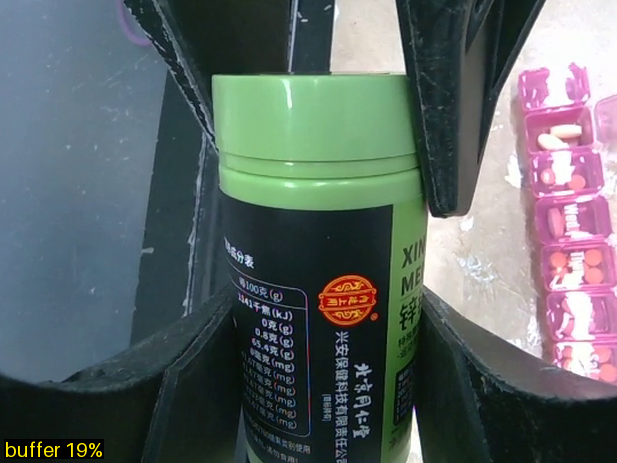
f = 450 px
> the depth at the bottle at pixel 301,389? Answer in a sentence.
In camera coordinates, the bottle at pixel 301,389 has a depth of 0.102 meters.
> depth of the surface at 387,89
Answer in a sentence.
The z-distance from the camera to the surface at 387,89 is 0.082 meters.
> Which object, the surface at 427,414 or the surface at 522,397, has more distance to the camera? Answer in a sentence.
Of the surface at 427,414 and the surface at 522,397, the one with the larger depth is the surface at 427,414.
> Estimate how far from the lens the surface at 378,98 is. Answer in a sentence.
The surface at 378,98 sits 0.081 meters from the camera.
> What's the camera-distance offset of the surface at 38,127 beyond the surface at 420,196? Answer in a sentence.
Compared with the surface at 420,196, the surface at 38,127 is farther from the lens by 0.358 meters.
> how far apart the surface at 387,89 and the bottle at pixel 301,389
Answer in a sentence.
The bottle at pixel 301,389 lies at a distance from the surface at 387,89 of about 0.067 meters.
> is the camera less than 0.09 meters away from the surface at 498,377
yes
